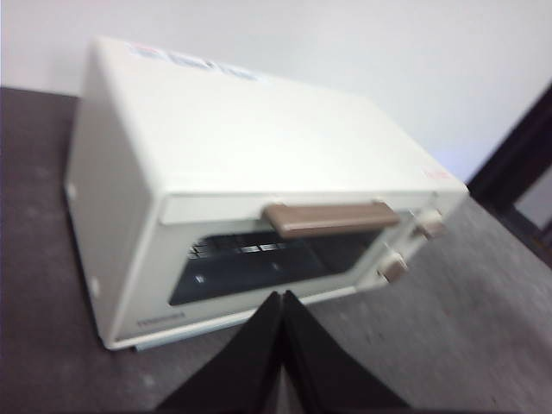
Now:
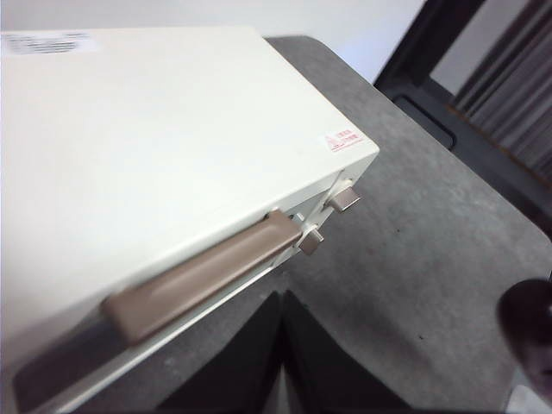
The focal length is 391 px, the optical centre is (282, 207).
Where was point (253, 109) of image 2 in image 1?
[367, 138]
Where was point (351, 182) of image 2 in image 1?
[439, 216]
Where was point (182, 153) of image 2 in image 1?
[319, 145]
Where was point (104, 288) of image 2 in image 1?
[267, 192]
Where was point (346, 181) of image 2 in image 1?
[435, 211]
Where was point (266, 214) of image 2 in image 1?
[374, 202]
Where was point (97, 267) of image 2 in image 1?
[269, 180]
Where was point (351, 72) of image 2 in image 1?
hidden
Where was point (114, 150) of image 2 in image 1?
[278, 132]
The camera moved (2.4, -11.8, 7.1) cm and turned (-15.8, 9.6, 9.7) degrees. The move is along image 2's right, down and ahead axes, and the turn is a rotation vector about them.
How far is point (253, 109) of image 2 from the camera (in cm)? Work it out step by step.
In image 1: (367, 138)
Lens distortion: small
With the camera's turn undone = (367, 138) rotated by (15.8, -9.6, -9.7) degrees = (282, 12)
Disparity in y = 12 - 109 = -97 px
Pixels from centre = 12 - 207 = -195 px
Depth = (focal length × move down - pixels from centre × move ahead) / disparity = (391 × (-11.8) - (-195) × 7.1) / (-97) = (-4613.8 - (-1384.5)) / (-97) = -3229.3 / (-97) = 33.3 cm
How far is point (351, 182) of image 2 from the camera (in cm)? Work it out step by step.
In image 1: (439, 216)
Lens distortion: small
With the camera's turn undone = (439, 216) rotated by (15.8, -9.6, -9.7) degrees = (362, 87)
Disparity in y = 87 - 182 = -95 px
Pixels from centre = 87 - 207 = -120 px
Depth = (focal length × move down - pixels from centre × move ahead) / disparity = (391 × (-11.8) - (-120) × 7.1) / (-95) = (-4613.8 - (-852)) / (-95) = -3761.8 / (-95) = 39.6 cm
